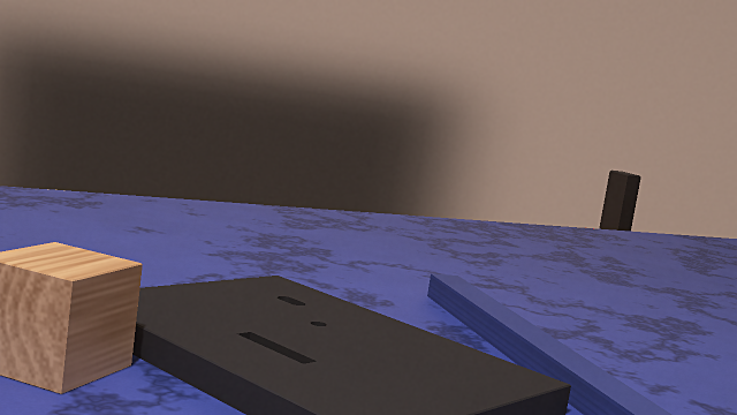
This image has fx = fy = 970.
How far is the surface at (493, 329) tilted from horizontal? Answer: 90°
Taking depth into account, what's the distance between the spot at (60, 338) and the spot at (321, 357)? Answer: 91 millimetres
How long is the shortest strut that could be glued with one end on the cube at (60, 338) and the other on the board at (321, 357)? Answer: 8 millimetres
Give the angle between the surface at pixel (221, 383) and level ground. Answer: 90°
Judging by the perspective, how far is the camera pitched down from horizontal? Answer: 8°
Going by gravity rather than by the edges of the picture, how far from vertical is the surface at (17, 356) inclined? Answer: 0°
